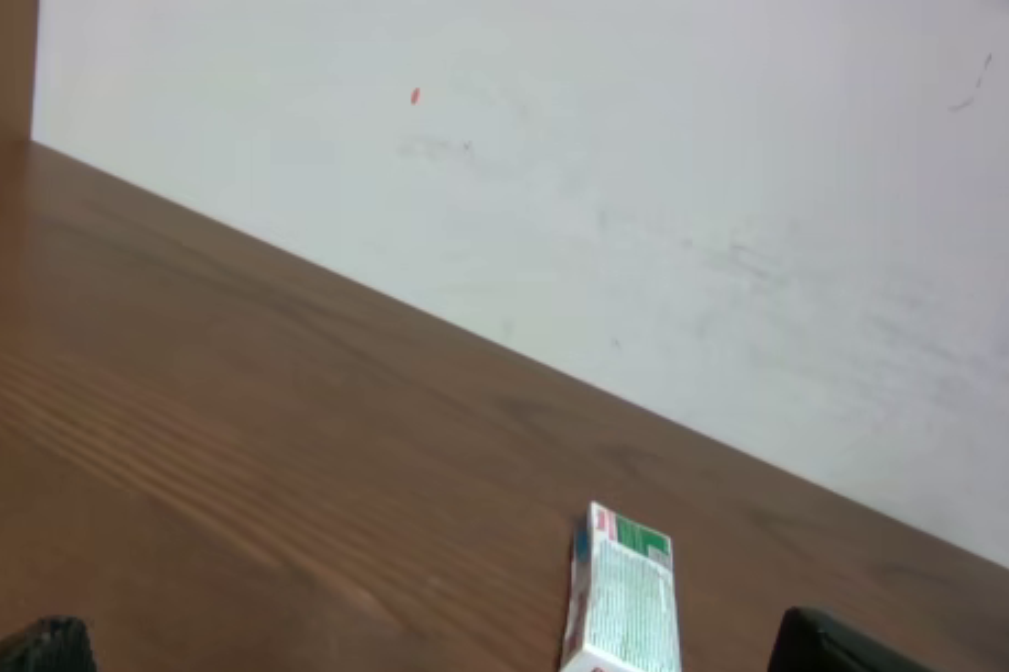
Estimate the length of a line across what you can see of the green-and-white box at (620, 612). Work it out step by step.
Actual size ≈ 5.2 cm
Edges: (571, 607), (675, 619)
Apparent size = sqrt((675 - 571)^2 + (619 - 607)^2) = 105 px
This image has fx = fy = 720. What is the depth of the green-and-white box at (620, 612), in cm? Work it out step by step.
Distance = focal length * actual size / apparent size = 720 * 5.2 / 105 = 35.7 cm
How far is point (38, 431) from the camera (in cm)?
35.8
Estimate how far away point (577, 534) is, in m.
0.403
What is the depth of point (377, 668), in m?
0.303
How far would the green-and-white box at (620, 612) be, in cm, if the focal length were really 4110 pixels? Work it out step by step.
Distance = focal length * actual size / apparent size = 4110 * 5.2 / 105 = 203.5 cm
